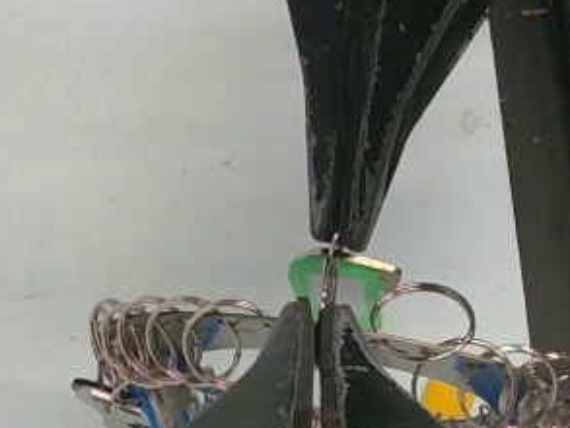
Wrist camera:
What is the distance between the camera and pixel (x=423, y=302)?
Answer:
~338 mm
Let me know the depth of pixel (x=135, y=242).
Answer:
~362 mm
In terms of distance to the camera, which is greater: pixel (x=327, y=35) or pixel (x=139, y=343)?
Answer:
Pixel (x=139, y=343)
